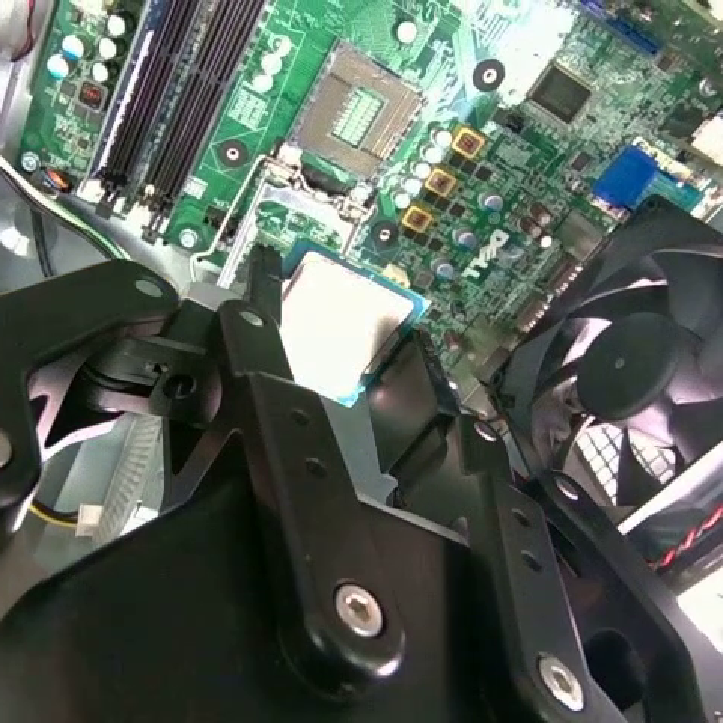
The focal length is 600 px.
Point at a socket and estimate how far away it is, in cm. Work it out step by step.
Location: (359, 104)
Endpoints: (333, 162), (382, 68)
Size in pixels = √((382 − 333)² + (162 − 68)²) = 106 px
Actual size ≈ 4.0 cm
Distance = focal length × actual size / size in pixels = 600 × 4.0 / 106 = 22.6 cm
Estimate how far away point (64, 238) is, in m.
0.280
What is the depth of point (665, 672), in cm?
8.6
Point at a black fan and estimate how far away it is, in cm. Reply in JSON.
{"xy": [646, 375], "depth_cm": 17.9}
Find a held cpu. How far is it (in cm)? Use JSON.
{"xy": [341, 318], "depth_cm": 14.9}
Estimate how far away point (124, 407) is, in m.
0.105
